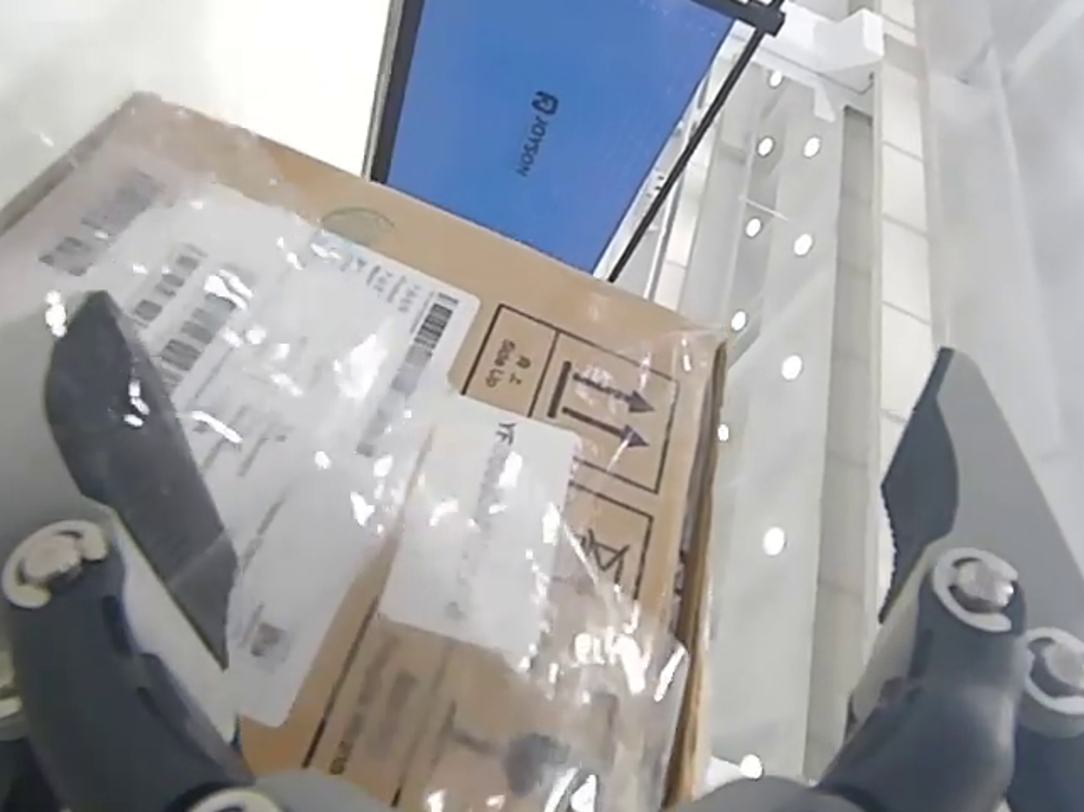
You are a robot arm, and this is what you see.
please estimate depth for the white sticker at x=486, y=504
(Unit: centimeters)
16.1 cm

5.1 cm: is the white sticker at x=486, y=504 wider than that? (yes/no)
no

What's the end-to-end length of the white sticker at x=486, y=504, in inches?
1.9 in

